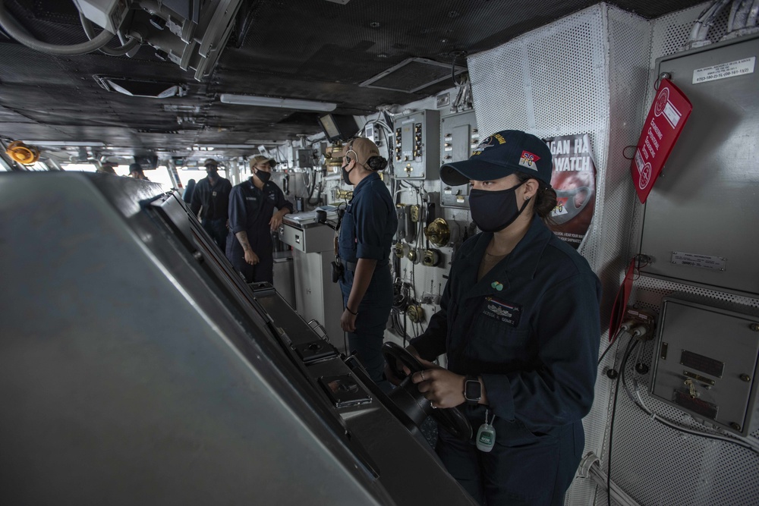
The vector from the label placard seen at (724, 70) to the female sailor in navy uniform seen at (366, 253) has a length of 1166 millimeters.
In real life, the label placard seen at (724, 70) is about 161 millimeters long.
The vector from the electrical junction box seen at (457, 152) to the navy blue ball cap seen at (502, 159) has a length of 1130 millimeters.
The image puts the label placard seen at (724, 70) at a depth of 1064 millimeters.
